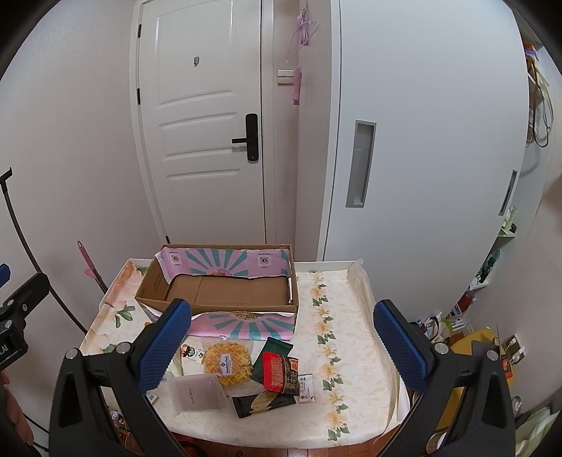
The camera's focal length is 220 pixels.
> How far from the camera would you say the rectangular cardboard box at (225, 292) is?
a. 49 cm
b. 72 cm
a
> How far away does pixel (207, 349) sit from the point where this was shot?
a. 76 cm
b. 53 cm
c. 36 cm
c
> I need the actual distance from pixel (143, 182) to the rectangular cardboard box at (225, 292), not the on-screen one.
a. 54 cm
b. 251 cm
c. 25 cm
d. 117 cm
d
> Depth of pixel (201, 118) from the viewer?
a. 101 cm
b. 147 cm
a
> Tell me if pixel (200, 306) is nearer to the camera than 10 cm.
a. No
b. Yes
a
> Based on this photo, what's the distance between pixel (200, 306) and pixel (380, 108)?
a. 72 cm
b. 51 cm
b
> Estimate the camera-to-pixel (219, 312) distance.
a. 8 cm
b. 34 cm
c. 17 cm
b
